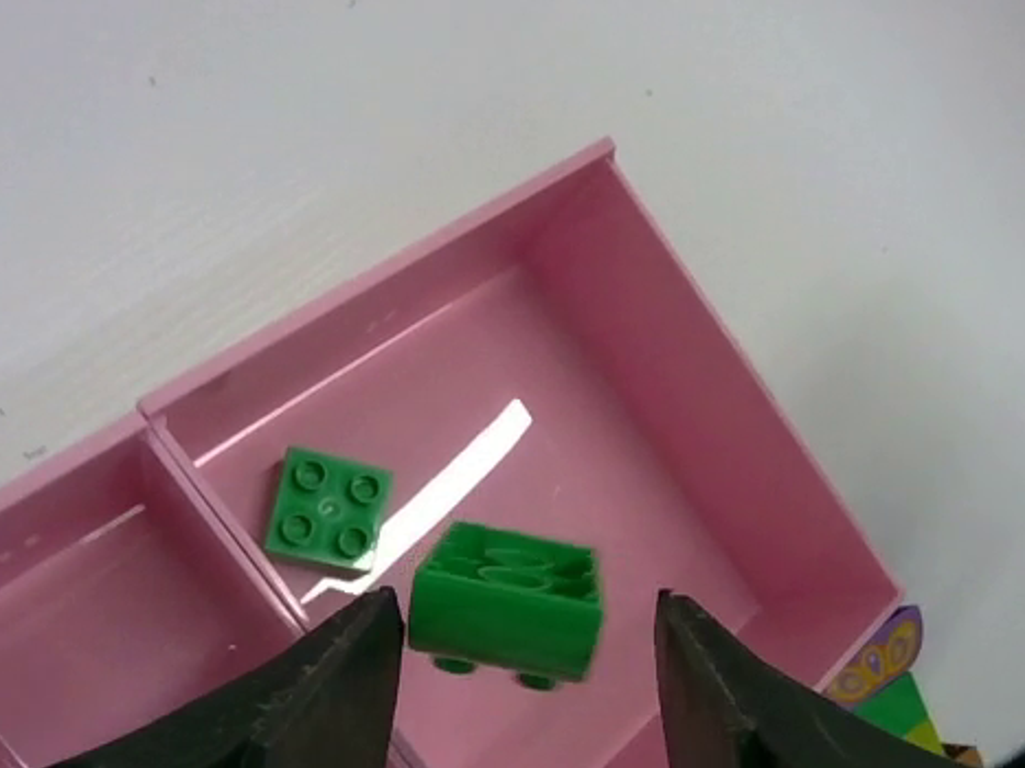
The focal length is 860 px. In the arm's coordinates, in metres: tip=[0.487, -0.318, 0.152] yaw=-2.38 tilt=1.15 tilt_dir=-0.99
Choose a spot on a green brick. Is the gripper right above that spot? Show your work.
Green brick: pixel (508, 600)
Spot straight below the gripper: (524, 612)
Offset right in the image ~ -0.006 m
Offset up in the image ~ 0.001 m
Image right, in the arm's axes = (cos(yaw), sin(yaw)) = (cos(-2.38), sin(-2.38)) = (-0.724, -0.690)
Image up, in the arm's axes = (-sin(yaw), cos(yaw)) = (0.690, -0.724)
Move = offset right * image right + offset up * image up = -0.006 * (-0.724, -0.690) + 0.001 * (0.690, -0.724) = (0.005, 0.003) m
New position = tip + move = (0.487, -0.318) + (0.005, 0.003) = (0.492, -0.315) m
Length of the move = sqrt(0.005**2 + 0.003**2) = 0.006 m
Lined up (within 0.02 m)? 0.006 < 0.02, so yes
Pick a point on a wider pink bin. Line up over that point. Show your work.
Wider pink bin: pixel (578, 341)
Spot straight below the gripper: (524, 612)
Offset right in the image ~ 0.064 m
Offset up in the image ~ 0.115 m
Image right, in the arm's axes = (cos(yaw), sin(yaw)) = (cos(-2.38), sin(-2.38)) = (-0.724, -0.690)
Image up, in the arm's axes = (-sin(yaw), cos(yaw)) = (0.690, -0.724)
Move = offset right * image right + offset up * image up = 0.064 * (-0.724, -0.690) + 0.115 * (0.690, -0.724) = (0.033, -0.127) m
New position = tip + move = (0.487, -0.318) + (0.033, -0.127) = (0.520, -0.445) m
Length of the move = sqrt(0.033**2 + (-0.127)**2) = 0.131 m
Lined up to begin with (within 0.02 m)? 0.131 >= 0.02, so no
